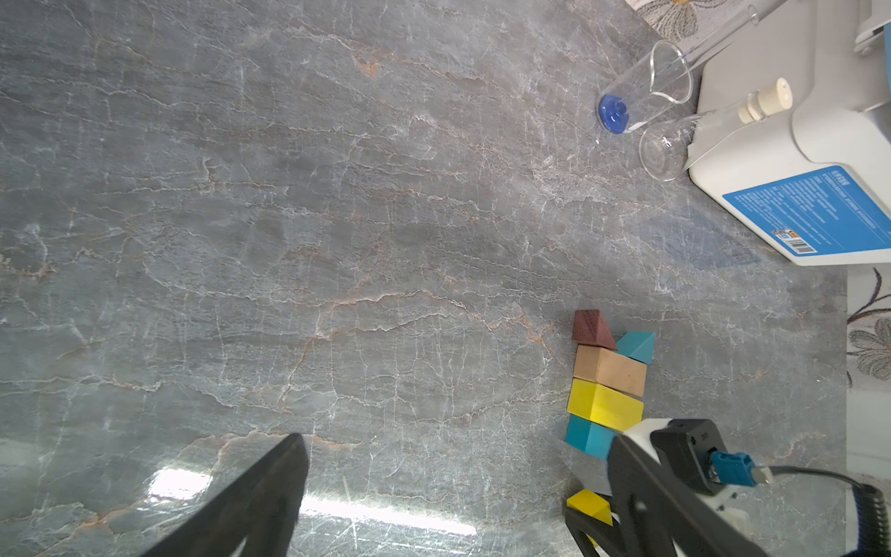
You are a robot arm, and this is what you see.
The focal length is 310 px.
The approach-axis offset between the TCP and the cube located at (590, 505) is 8.8 cm.
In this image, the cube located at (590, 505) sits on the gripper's right.
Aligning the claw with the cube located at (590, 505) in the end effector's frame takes 11.4 cm to the right and 18.8 cm down.
